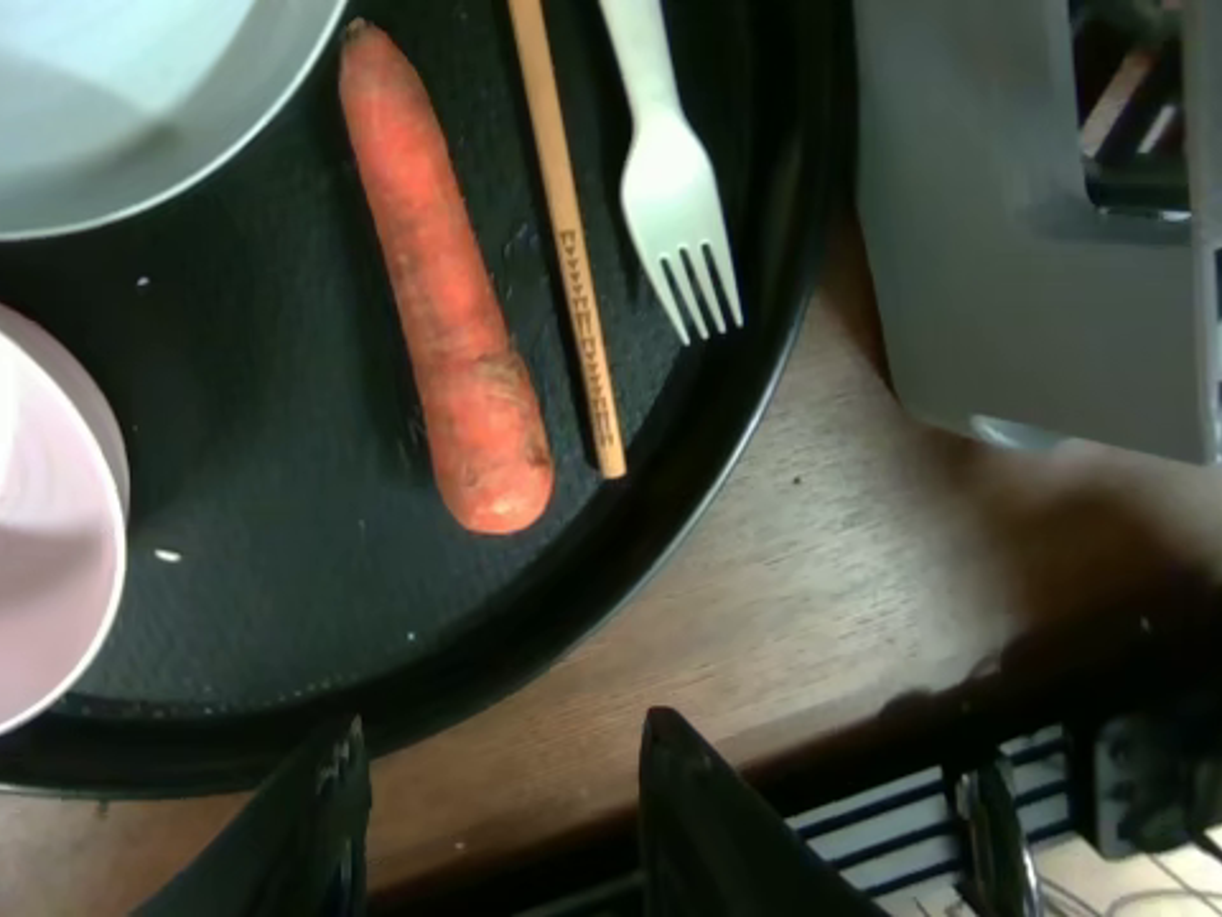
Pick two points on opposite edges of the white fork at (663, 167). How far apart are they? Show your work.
Real size ≈ 2.3 cm
Opposite edges: (622, 176), (709, 157)
Size in the image = √((709 − 622)² + (176 − 157)²) = 89 px
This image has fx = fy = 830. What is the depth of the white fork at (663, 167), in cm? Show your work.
Depth = focal length × real size / size in the image = 830 × 2.3 / 89 = 21.4 cm
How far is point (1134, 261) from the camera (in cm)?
15.6
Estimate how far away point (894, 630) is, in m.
0.29
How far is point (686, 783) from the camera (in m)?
0.07
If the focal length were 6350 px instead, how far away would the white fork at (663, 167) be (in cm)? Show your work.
Depth = focal length × real size / size in the image = 6350 × 2.3 / 89 = 164.1 cm
